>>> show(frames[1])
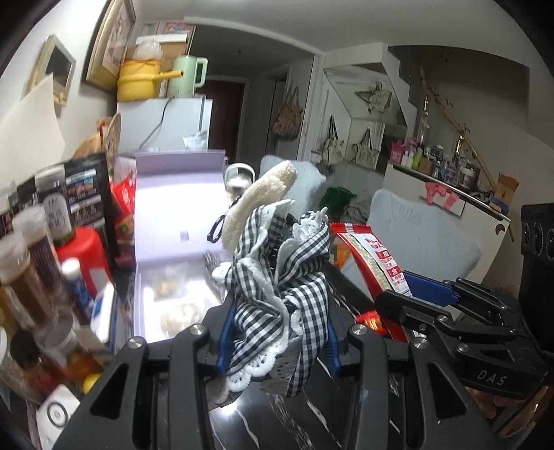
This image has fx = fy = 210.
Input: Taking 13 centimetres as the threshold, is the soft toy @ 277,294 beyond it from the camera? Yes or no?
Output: no
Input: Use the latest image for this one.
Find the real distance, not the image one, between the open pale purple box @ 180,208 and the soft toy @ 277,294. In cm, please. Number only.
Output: 42.2
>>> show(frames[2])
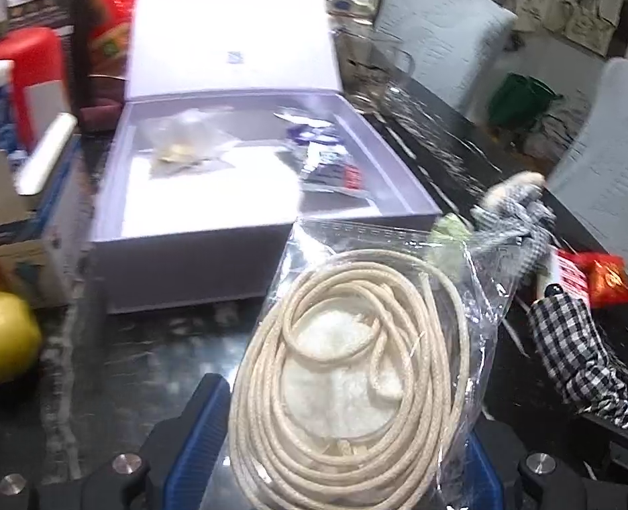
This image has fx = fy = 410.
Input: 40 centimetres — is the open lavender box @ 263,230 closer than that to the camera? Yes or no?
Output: yes
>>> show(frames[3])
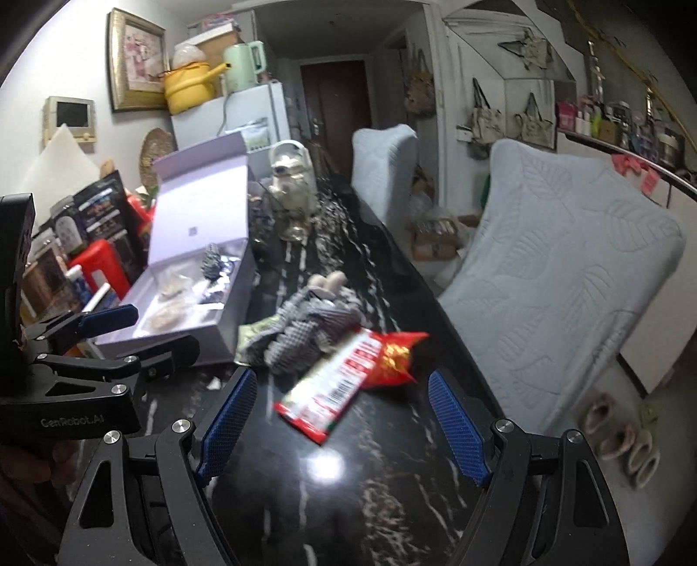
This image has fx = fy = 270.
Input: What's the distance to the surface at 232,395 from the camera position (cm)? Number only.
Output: 9.1
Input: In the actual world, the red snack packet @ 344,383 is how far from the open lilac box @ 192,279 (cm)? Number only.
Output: 36.6
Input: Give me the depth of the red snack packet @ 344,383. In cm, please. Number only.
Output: 24.5
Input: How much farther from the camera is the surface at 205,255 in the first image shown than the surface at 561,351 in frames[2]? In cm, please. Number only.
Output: 27.8
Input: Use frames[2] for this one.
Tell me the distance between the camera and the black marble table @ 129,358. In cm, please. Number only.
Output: 22.1
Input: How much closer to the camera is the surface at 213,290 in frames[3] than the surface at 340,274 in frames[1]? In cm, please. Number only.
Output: 17.5
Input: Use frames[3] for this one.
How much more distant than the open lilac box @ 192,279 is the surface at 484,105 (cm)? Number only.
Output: 99.6
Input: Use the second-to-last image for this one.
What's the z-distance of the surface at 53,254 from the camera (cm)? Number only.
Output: 21.7
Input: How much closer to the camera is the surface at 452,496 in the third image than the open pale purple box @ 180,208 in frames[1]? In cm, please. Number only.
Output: 28.7
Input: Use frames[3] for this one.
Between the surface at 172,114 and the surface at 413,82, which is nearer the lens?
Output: surface at 172,114
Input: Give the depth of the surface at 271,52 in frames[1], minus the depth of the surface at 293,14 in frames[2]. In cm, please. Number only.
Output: 132.1
